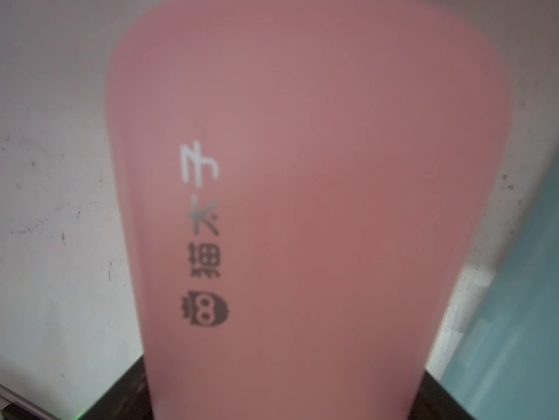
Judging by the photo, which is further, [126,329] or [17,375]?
[17,375]

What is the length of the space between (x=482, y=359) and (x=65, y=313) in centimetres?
34.6

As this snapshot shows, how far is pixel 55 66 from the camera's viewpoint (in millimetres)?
186

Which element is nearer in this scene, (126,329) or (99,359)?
(126,329)

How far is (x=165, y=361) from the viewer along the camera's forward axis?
2.99 inches

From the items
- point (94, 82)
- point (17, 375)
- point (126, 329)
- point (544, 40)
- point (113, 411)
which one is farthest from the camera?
point (17, 375)

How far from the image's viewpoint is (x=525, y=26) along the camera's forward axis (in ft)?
0.323

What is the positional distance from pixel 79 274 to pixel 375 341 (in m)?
0.268

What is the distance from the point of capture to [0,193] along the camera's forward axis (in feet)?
0.800

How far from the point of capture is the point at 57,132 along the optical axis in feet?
0.655

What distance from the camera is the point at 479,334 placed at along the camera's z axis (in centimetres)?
12.2

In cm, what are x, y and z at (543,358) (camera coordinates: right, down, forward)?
(11.9, 6.2, 10.9)

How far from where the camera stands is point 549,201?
0.102 metres

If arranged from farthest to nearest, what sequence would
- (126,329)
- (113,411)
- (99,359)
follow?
(99,359) → (126,329) → (113,411)

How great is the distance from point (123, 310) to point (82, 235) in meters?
0.071

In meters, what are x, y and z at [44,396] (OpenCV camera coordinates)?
(-0.293, 0.217, 0.305)

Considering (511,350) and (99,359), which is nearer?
(511,350)

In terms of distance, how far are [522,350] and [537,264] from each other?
4.0cm

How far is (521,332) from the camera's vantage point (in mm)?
111

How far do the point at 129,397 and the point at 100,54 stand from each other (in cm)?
19.9

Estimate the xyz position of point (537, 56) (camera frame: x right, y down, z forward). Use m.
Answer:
(0.104, -0.058, 0.099)

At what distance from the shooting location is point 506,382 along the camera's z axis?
0.119 meters

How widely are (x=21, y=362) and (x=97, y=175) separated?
29.3 cm
